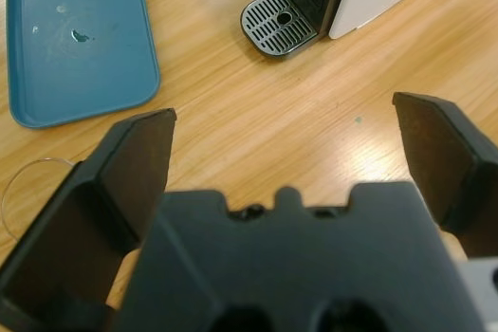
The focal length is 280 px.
The perforated drip grate located at [273, 24] is approximately 74 mm in width.
The range from the camera to the perforated drip grate located at [273, 24] is 353 mm.
